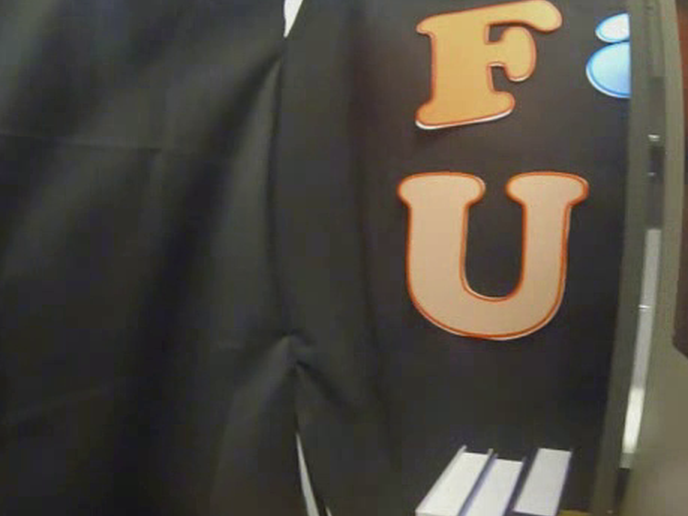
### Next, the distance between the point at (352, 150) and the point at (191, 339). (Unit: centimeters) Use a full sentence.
The straight-line distance between the point at (352, 150) and the point at (191, 339) is 46.7 cm.

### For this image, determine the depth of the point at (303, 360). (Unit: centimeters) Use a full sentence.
In camera coordinates, the point at (303, 360) has a depth of 82.4 cm.

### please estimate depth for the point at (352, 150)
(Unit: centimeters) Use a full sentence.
The distance between the lens and the point at (352, 150) is 87.8 cm.

